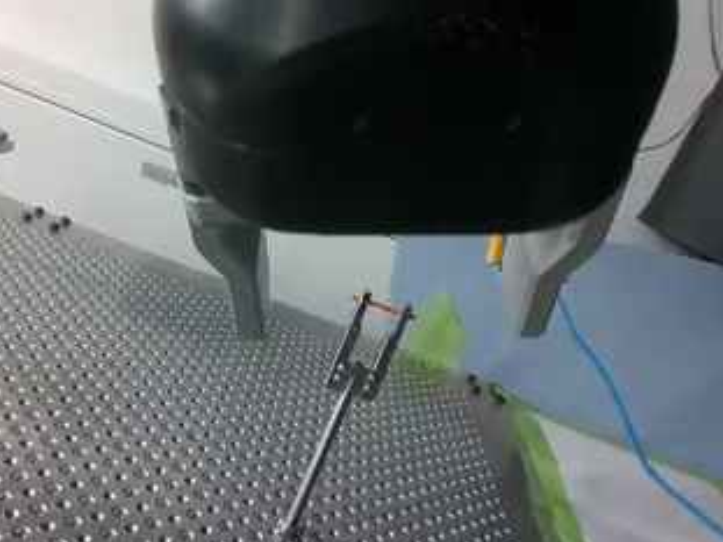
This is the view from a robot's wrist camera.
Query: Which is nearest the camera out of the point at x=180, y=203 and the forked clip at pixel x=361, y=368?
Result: Pretty sure it's the forked clip at pixel x=361, y=368.
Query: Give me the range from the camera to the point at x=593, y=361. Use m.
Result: Roughly 1.045 meters.
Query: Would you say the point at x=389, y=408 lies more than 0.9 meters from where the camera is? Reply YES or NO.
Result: NO.
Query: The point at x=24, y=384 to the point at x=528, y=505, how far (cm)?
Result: It comes to 41.2 centimeters.
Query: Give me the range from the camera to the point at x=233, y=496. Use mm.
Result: About 451 millimeters from the camera.
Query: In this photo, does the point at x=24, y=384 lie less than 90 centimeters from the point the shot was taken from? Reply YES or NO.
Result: YES.
